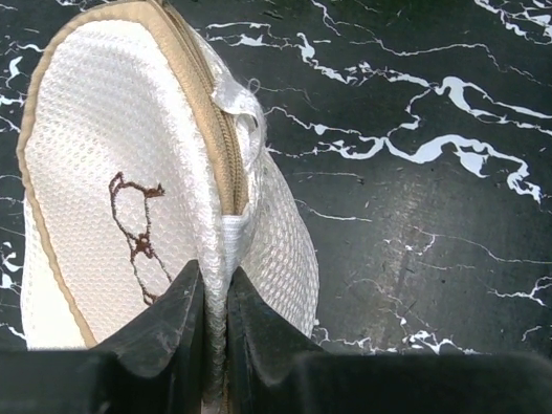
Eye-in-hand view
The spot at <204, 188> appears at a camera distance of 114 millimeters.
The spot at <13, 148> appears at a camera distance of 292 millimeters.
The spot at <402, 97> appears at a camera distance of 308 millimeters.
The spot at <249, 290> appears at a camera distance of 116 millimeters.
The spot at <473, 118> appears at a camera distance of 306 millimeters.
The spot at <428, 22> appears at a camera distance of 321 millimeters.
